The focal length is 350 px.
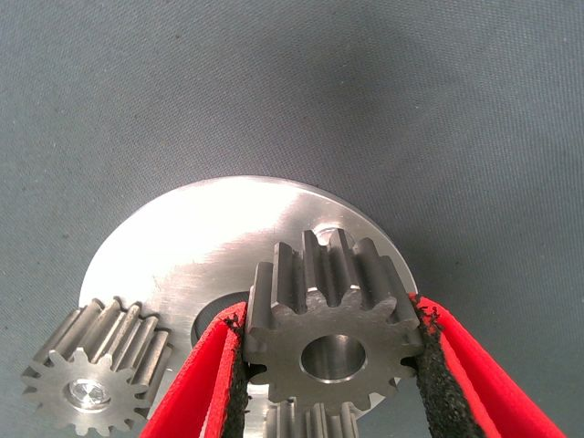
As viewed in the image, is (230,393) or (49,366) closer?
(230,393)

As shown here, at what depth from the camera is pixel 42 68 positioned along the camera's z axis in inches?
4.19

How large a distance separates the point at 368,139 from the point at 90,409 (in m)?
0.134

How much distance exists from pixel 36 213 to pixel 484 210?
0.545 ft

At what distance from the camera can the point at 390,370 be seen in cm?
8.2

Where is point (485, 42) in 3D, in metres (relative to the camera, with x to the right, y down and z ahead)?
(0.060, -0.055, 0.110)

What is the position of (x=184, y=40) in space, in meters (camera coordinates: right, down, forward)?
(-0.034, -0.052, 0.105)

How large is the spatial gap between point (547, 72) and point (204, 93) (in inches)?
4.46

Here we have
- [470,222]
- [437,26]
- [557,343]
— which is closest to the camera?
[437,26]

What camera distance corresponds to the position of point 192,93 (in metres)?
0.111

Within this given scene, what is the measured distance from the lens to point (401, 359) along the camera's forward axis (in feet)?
0.269

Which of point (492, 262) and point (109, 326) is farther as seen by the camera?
point (492, 262)

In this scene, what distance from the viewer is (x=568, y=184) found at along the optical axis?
0.438ft

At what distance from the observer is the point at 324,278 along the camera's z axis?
0.080m

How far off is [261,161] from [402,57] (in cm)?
5.7

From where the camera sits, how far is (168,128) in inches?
4.53

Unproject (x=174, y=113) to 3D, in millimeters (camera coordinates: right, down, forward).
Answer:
(-40, -33, 113)

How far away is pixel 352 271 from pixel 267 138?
60mm

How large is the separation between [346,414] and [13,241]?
144 millimetres

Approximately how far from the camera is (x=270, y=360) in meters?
0.080

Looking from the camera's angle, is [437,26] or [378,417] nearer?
[437,26]

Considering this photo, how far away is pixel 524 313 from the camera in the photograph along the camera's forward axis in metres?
0.156

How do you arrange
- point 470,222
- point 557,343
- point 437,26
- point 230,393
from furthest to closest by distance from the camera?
1. point 557,343
2. point 470,222
3. point 437,26
4. point 230,393
